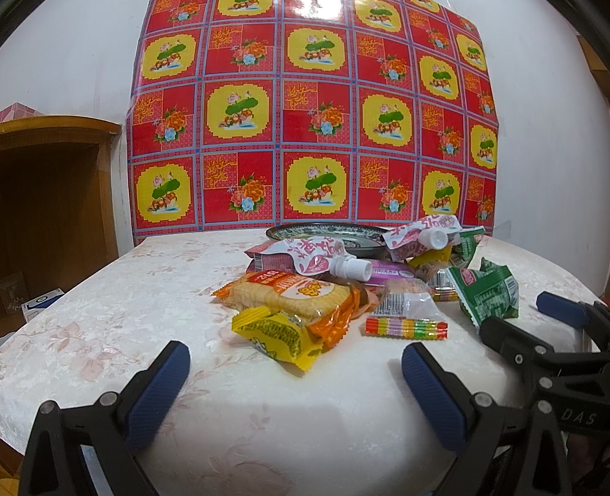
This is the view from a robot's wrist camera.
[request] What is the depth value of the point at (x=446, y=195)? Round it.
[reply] roughly 53 cm
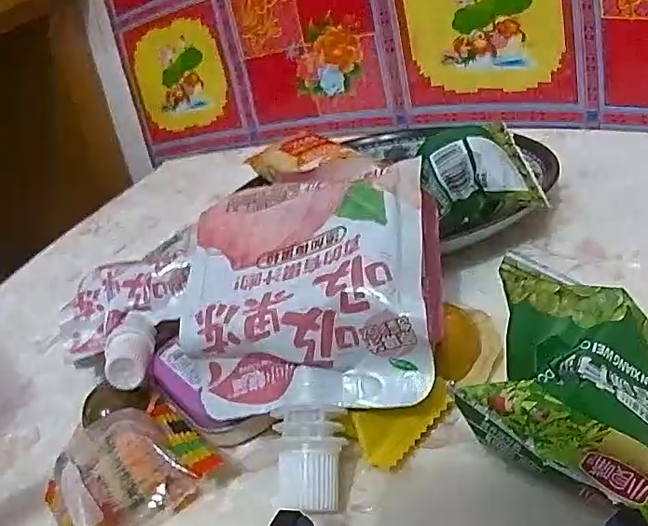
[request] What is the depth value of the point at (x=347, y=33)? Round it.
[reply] roughly 43 cm
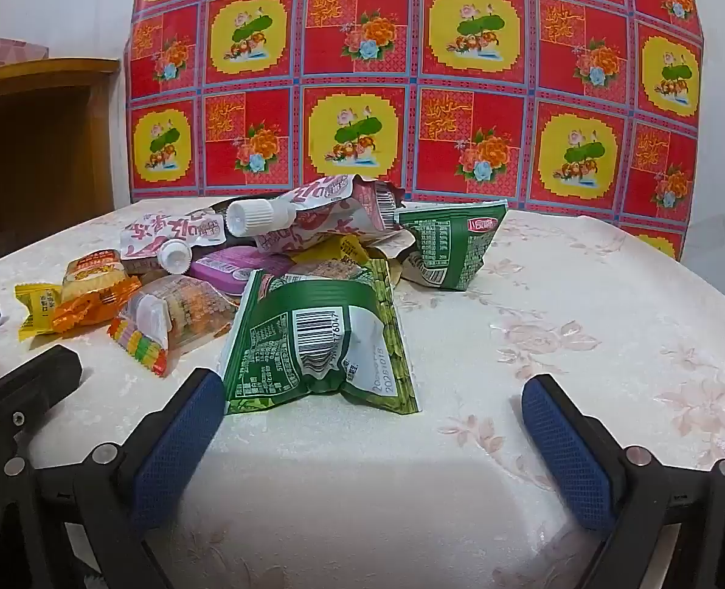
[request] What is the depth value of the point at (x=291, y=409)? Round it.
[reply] roughly 12 cm
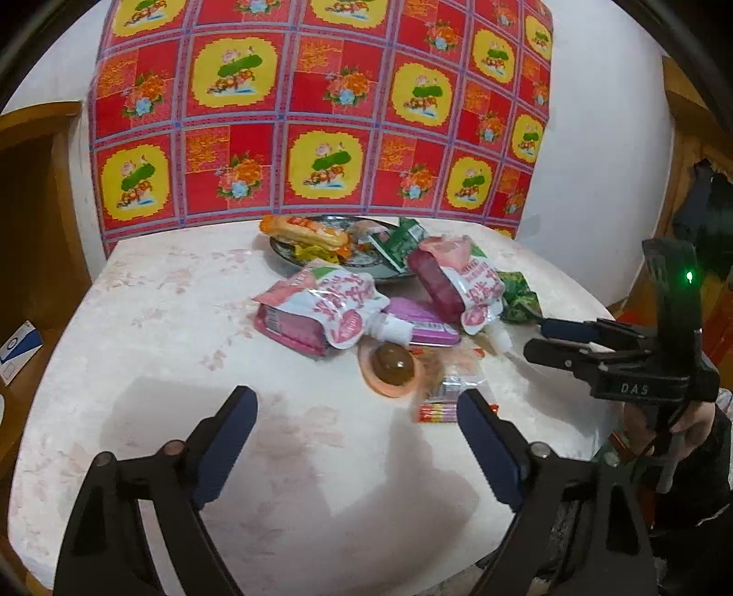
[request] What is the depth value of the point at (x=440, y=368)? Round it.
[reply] roughly 15 cm
